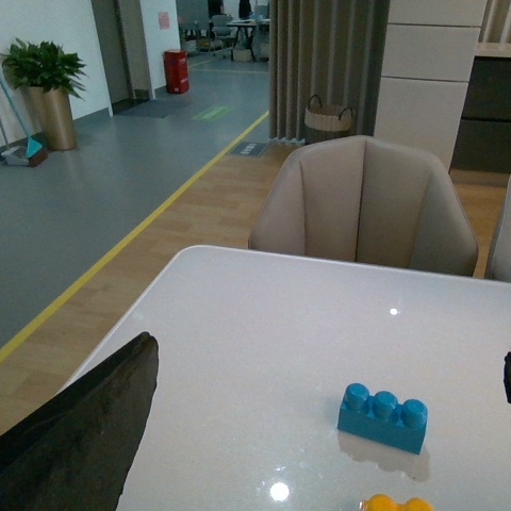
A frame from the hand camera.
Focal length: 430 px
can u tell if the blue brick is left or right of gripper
Right.
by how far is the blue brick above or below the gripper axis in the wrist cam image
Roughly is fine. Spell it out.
Down thirty centimetres.
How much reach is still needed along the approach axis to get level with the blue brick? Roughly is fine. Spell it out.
Twenty-three centimetres.
